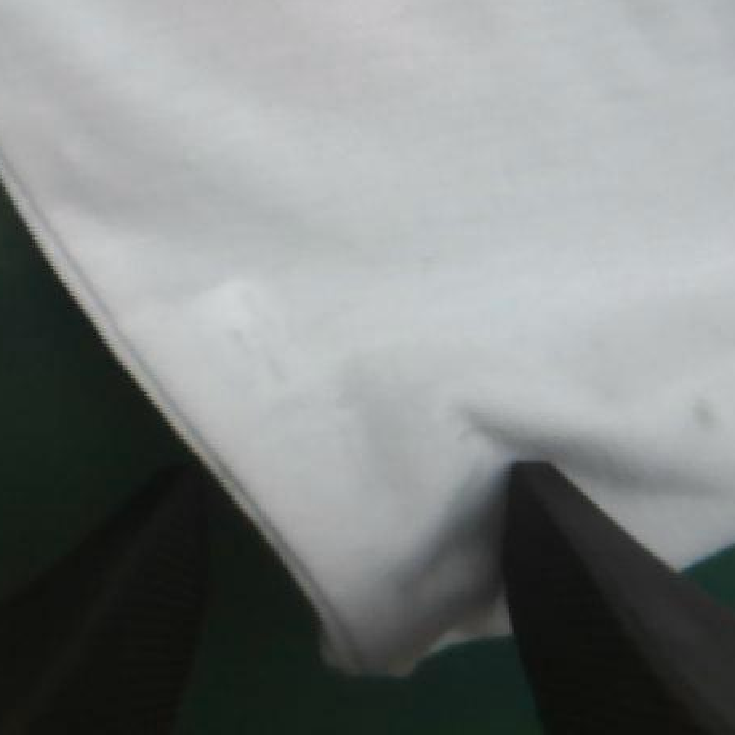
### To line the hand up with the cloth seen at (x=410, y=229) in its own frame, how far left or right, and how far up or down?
right 0.007 m, then up 0.042 m

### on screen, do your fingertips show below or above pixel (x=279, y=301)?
below

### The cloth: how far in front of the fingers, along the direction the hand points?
approx. 0.013 m

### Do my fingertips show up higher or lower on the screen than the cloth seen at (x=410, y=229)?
lower

